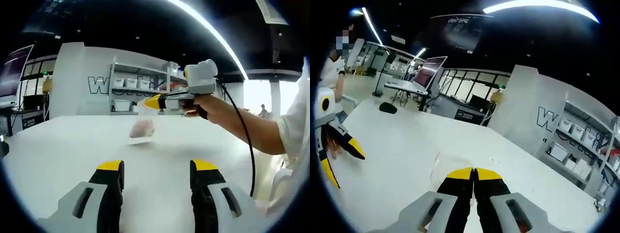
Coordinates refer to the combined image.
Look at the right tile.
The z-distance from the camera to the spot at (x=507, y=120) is 2.66m.
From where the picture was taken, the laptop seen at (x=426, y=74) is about 0.57m away.
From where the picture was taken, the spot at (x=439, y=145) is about 0.36m away.
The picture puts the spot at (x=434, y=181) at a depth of 0.20m.
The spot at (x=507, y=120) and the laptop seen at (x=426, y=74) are 2.47m apart.
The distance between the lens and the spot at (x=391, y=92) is 2.97m.
